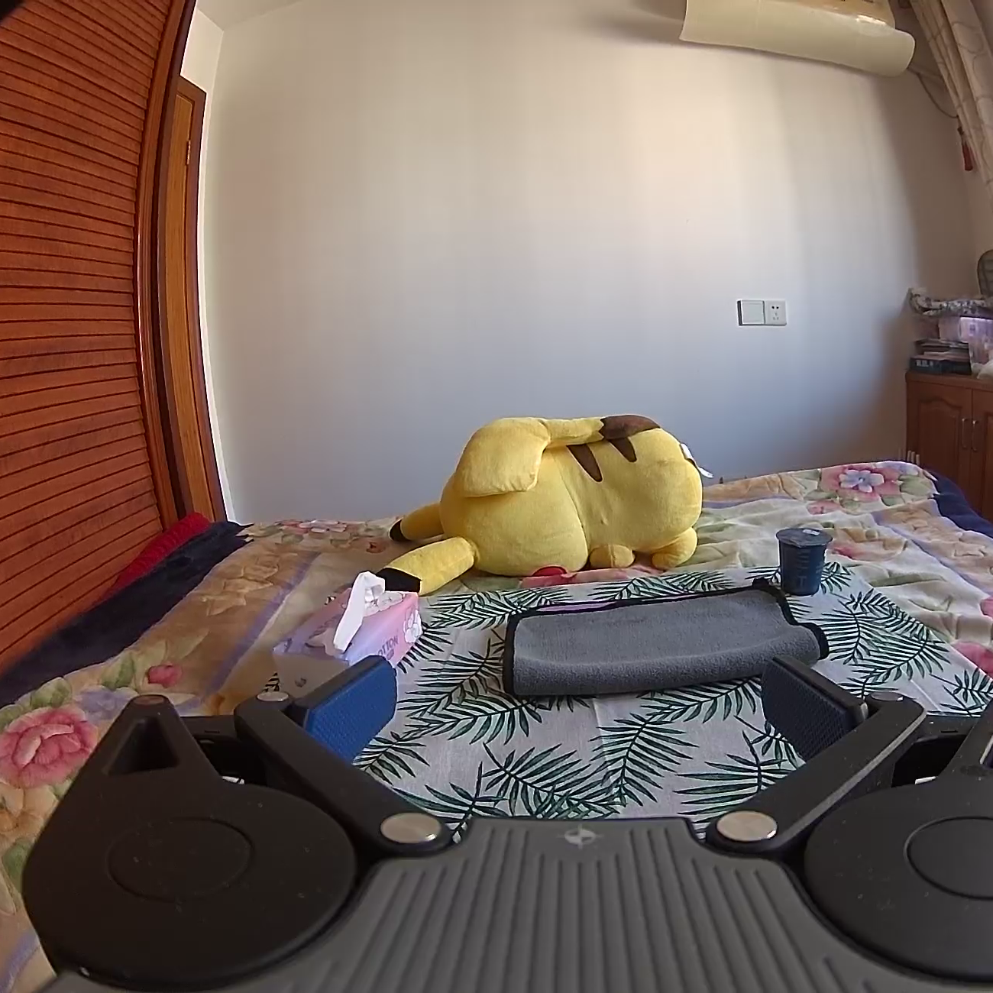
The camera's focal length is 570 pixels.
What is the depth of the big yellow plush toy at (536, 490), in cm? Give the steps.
Real size ≈ 21.4 cm
Opposite edges: (529, 418), (544, 567)
Size in pixels = √((544 - 529)² + (567 - 418)²) = 150 px
Distance from the camera = focal length × real size / size in pixels = 570 × 21.4 / 150 = 81.3 cm
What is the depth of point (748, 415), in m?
1.817
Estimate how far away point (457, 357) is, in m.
1.704
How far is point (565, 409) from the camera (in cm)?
177.9
